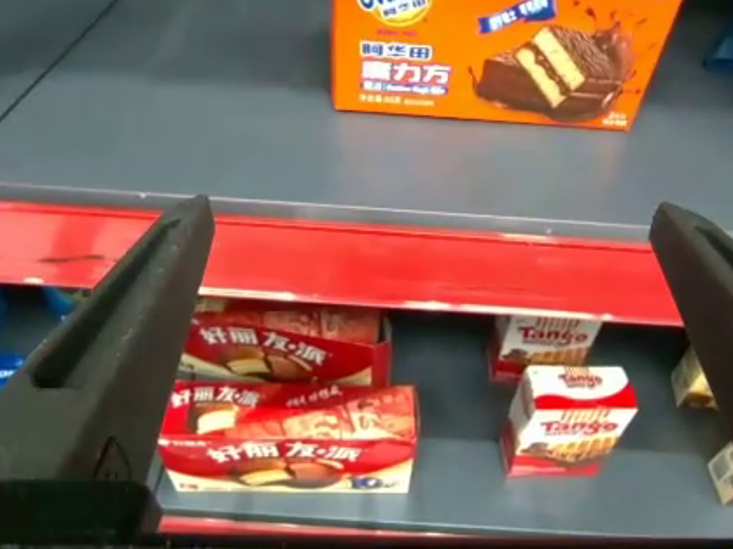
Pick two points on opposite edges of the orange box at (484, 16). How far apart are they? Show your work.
Real span: about 16.7 cm
Endpoints: (334, 6), (669, 30)
Span in pixels = sqrt((669 - 334)^2 + (30 - 6)^2) = 336 px
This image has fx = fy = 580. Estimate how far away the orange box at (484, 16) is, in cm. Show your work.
Distance = focal length * real span / span in pixels = 580 * 16.7 / 336 = 28.8 cm
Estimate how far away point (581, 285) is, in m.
0.277
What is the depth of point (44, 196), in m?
0.256
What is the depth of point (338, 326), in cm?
54.7
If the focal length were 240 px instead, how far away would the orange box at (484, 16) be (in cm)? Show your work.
Distance = focal length * real span / span in pixels = 240 * 16.7 / 336 = 11.9 cm
